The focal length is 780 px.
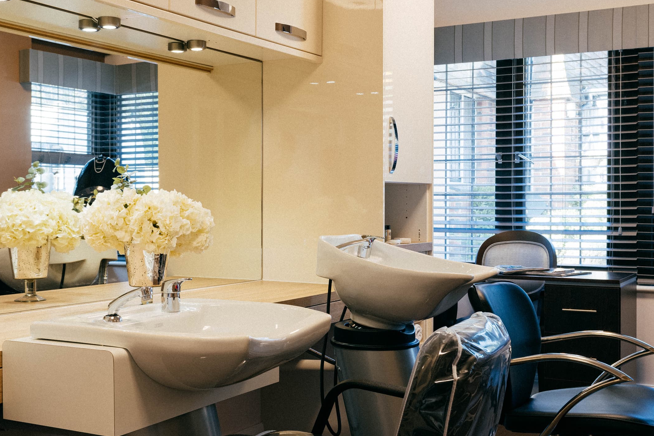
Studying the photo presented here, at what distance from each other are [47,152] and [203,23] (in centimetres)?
66

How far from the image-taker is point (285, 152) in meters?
3.32

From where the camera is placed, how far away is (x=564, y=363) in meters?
3.92

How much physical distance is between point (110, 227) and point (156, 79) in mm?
910

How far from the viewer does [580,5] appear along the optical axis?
175 inches

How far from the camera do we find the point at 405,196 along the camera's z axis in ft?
12.1

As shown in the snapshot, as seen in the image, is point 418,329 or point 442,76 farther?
point 442,76

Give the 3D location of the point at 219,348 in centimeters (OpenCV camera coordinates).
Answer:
(-21, 26, 157)

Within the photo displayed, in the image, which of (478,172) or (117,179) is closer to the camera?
(117,179)

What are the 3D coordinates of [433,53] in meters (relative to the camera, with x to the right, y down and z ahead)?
(0.58, -0.89, 4.16)

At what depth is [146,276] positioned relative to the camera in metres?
2.11

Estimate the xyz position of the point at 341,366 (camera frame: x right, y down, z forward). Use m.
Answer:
(0.05, 0.47, 2.51)

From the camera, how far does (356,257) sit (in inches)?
92.2

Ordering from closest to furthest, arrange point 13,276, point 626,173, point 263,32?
point 13,276 → point 263,32 → point 626,173

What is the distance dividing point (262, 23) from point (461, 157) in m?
2.24

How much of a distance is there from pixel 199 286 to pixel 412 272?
1060 mm

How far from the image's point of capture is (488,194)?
4.75 metres

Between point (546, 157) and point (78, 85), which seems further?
point (546, 157)

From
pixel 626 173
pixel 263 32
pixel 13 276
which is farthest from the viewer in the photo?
pixel 626 173

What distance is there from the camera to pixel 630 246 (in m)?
4.38

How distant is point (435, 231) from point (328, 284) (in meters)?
2.33

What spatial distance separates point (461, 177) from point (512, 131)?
42 centimetres

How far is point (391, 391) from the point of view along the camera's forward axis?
1882mm
